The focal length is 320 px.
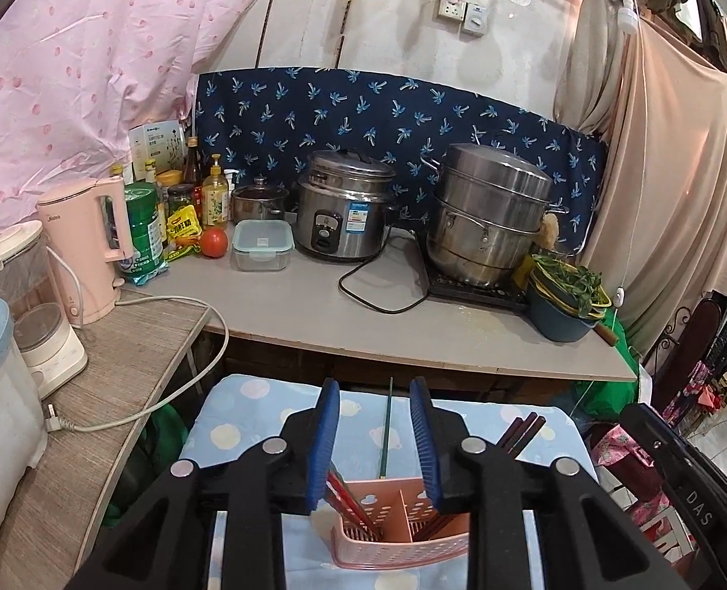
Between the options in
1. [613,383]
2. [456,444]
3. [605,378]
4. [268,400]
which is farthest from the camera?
[613,383]

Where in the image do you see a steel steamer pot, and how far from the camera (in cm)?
[485,217], 64.7 cm

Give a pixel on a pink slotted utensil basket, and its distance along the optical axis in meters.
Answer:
(398,544), 0.191 meters

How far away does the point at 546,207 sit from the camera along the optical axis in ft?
2.14

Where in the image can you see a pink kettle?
[87, 242]

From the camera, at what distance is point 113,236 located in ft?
1.44

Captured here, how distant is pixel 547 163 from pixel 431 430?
1.13 m

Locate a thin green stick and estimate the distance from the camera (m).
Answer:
(386, 427), 0.460 m

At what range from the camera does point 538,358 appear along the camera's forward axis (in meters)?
0.62

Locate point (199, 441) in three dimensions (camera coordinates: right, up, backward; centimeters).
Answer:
(-24.3, -21.2, -38.0)

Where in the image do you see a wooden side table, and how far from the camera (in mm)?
(107, 377), 346 mm

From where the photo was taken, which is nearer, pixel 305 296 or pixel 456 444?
pixel 456 444

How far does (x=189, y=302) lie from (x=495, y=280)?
27.39 inches

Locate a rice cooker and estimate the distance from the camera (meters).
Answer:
(342,212), 0.732 meters

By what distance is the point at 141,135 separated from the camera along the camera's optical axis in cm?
65.5

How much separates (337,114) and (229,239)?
1.645 ft

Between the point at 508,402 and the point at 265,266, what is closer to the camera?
the point at 265,266

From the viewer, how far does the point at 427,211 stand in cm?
106.9

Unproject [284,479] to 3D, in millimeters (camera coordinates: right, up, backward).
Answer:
(-20, -46, -67)

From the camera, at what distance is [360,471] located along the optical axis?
388 mm

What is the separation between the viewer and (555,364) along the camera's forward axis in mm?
608

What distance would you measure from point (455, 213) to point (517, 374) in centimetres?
37.8

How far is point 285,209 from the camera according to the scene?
3.214ft
